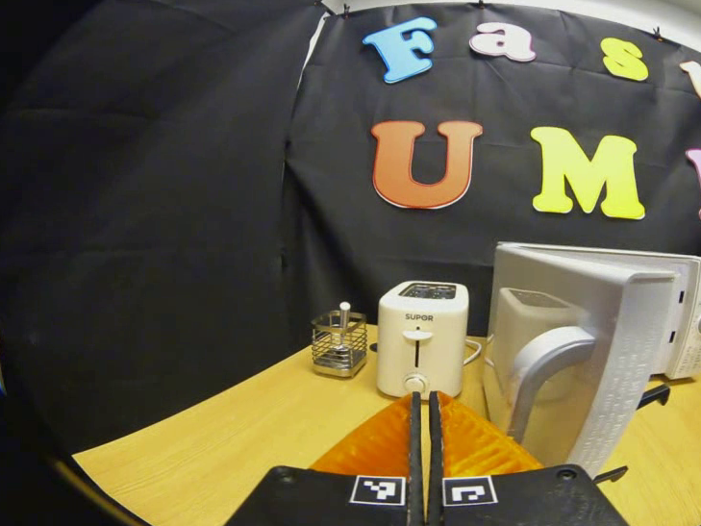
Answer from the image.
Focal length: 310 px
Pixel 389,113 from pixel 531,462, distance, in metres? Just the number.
0.941
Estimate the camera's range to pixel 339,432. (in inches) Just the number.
12.2
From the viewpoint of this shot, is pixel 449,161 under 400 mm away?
No.
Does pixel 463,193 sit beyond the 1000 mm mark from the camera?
No.
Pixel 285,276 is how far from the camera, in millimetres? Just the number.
869
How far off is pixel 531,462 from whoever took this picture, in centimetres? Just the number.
6.6
